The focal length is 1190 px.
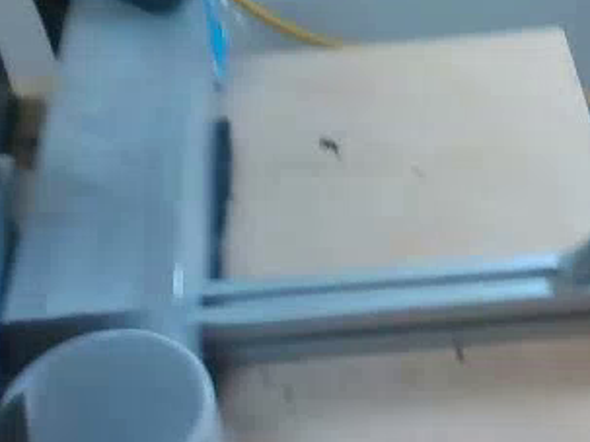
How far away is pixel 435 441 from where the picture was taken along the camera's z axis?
0.54 metres

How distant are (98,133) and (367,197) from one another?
156 mm

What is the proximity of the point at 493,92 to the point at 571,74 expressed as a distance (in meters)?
0.05

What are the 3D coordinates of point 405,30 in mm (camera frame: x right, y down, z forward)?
(131, -225, 1392)

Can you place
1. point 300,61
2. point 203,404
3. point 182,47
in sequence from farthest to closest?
point 300,61
point 182,47
point 203,404

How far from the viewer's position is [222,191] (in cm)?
67.8

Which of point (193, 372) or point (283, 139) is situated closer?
point (193, 372)

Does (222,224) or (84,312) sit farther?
(222,224)

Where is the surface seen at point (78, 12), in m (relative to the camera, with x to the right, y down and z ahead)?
(-0.126, -0.122, 0.701)

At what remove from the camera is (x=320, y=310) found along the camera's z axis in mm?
569

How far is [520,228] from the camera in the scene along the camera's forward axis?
63.7cm

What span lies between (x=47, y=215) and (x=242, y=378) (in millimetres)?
122

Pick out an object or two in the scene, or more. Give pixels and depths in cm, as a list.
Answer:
- long metal bar [425, 296]: 56.7 cm
- table [483, 150]: 69.0 cm

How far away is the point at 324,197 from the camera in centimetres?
67.5

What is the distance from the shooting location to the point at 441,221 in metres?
0.65

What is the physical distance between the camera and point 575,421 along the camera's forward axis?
54.1 cm

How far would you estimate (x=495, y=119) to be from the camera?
2.327ft

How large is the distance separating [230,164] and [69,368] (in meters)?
0.25
